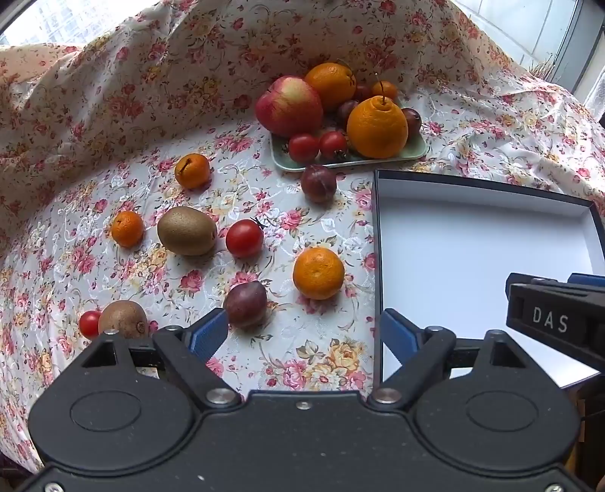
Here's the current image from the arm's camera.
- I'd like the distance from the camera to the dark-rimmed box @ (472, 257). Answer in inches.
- roughly 9.7 inches
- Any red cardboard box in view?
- no
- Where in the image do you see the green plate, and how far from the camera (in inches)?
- (414, 151), 12.2 inches
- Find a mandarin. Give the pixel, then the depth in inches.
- (318, 273), 8.7 inches
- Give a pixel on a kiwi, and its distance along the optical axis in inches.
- (187, 231), 9.4 inches
